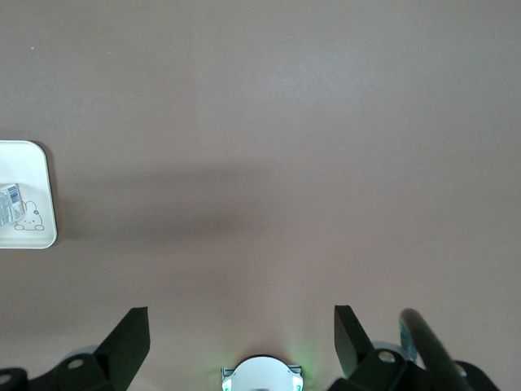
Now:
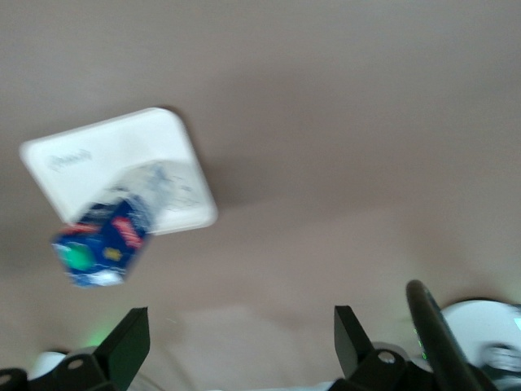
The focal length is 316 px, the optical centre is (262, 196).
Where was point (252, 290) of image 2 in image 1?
[73, 322]
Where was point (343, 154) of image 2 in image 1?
[167, 214]
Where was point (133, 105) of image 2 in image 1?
[9, 134]
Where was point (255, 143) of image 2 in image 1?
[102, 190]
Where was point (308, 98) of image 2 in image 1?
[148, 167]
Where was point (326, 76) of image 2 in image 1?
[162, 155]
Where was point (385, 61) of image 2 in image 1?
[203, 157]
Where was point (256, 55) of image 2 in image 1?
[117, 128]
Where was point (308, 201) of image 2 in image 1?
[136, 246]
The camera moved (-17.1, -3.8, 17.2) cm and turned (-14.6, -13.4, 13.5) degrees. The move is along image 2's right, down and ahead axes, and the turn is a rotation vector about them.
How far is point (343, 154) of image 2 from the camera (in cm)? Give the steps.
Same point in image 1: (167, 214)
Lens distortion: small
With the camera's turn undone = (167, 214) rotated by (14.6, 13.4, -13.5) degrees = (240, 147)
Shift in x = 240 − 343 = -103 px
Pixels from centre = 240 − 262 = -22 px
Depth = (focal length × move right − pixels from centre × move ahead) / shift = (316 × (-17.1) − (-22) × 17.2) / (-103) = (-5403.6 − (-378.4)) / (-103) = -5025.2 / (-103) = 48.8 cm
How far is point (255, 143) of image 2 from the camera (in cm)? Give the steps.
Same point in image 1: (102, 190)
Lens distortion: small
With the camera's turn undone = (102, 190) rotated by (14.6, 13.4, -13.5) degrees = (177, 139)
Shift in x = 177 − 255 = -78 px
Pixels from centre = 177 − 262 = -85 px
Depth = (focal length × move right − pixels from centre × move ahead) / shift = (316 × (-17.1) − (-85) × 17.2) / (-78) = (-5403.6 − (-1462)) / (-78) = -3941.6 / (-78) = 50.5 cm
